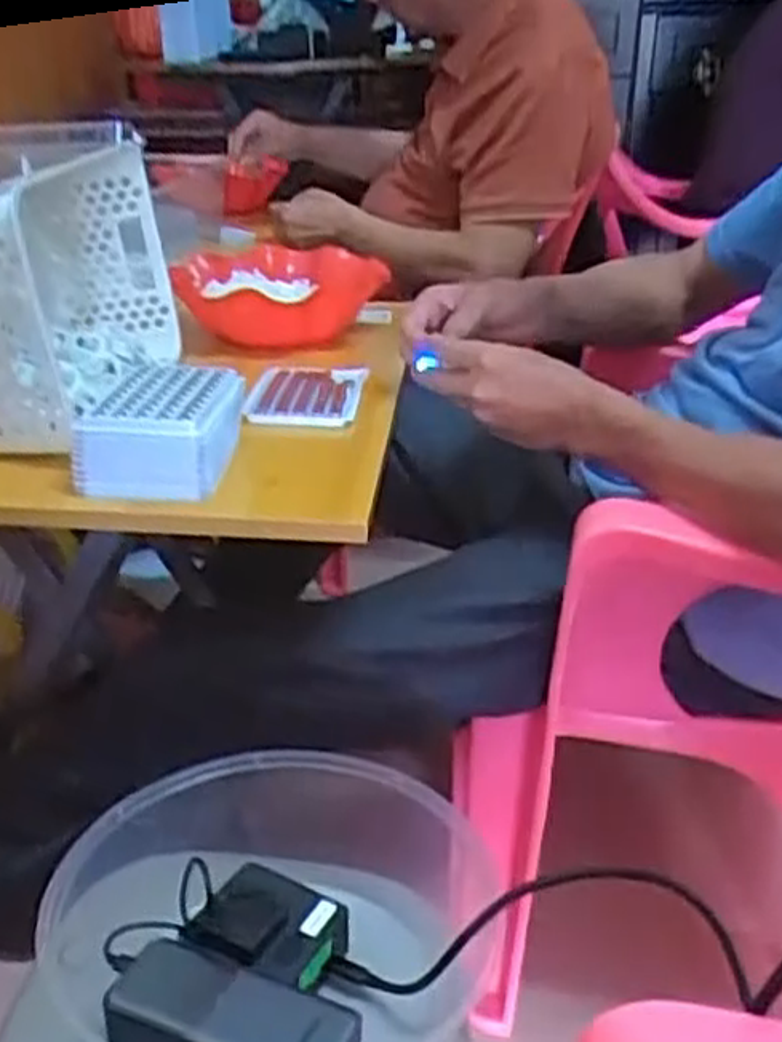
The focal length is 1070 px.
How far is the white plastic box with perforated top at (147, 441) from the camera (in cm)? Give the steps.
Endpoints: (71, 432), (240, 432)
True size: about 12.3 cm
Size in pixels = 240 - 71 = 169 px
Depth = focal length * true size / size in pixels = 1070 * 12.3 / 169 = 77.9 cm
